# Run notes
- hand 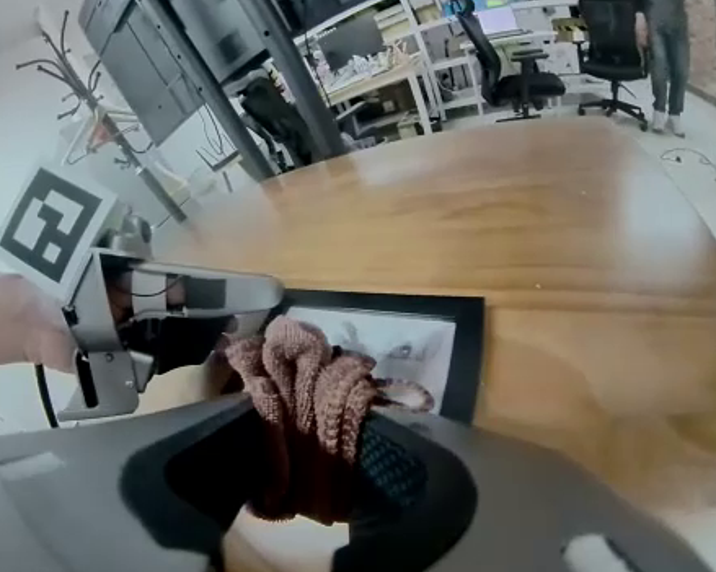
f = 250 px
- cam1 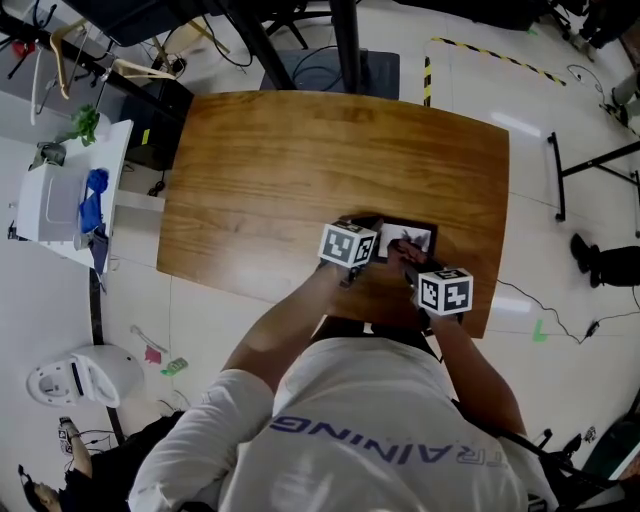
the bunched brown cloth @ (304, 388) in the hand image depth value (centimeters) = 8.3
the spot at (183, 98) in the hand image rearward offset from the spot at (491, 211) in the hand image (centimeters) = 29.1
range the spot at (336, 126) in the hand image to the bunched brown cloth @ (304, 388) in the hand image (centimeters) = 50.1
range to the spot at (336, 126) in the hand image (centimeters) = 43.8
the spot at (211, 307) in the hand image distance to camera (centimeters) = 13.7
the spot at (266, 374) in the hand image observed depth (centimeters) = 9.0
